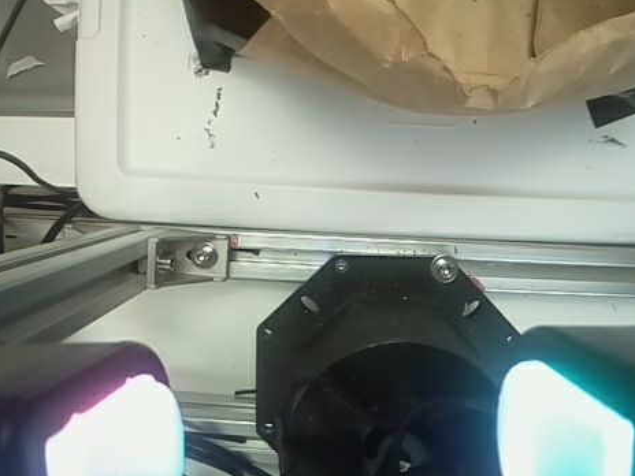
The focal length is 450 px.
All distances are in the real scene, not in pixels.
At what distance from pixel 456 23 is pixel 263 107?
12.4 cm

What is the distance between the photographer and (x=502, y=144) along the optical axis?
249mm

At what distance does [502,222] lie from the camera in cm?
25.4

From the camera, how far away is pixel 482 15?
255 millimetres

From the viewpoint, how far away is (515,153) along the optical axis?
0.250 m

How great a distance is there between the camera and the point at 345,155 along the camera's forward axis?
0.254 meters

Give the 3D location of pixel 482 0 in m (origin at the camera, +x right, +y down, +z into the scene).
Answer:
(0.098, -0.140, 0.253)

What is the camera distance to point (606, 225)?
25.2cm

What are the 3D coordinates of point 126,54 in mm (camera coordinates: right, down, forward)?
(-112, -107, 255)

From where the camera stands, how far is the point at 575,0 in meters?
0.250

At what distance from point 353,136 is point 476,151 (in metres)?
0.070

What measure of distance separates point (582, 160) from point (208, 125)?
0.214m

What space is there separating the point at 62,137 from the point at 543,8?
0.301 metres

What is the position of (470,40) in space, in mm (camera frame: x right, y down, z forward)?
(90, -117, 257)

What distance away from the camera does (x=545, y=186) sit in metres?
0.251

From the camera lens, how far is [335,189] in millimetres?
255

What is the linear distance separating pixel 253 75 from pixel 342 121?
5.7cm

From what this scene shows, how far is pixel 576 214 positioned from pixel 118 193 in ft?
0.868
